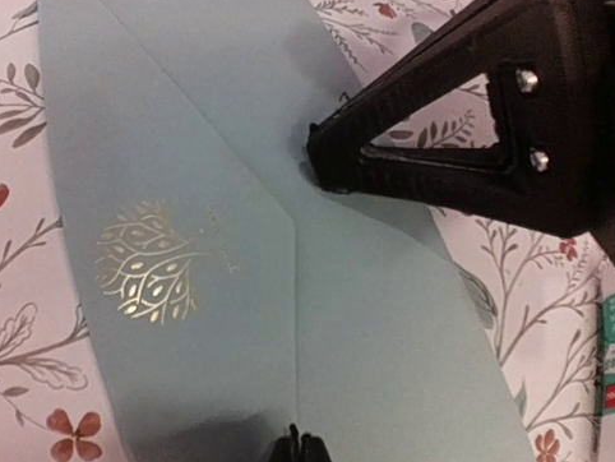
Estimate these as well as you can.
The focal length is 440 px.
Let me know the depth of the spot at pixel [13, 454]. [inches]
2.9 in

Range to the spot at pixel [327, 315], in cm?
11.6 cm

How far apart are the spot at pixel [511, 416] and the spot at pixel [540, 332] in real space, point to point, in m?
0.036 m

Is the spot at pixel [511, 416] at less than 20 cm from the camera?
Yes

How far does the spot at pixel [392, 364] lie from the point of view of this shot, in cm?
11.7 cm

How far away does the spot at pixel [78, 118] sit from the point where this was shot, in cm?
11.2 cm

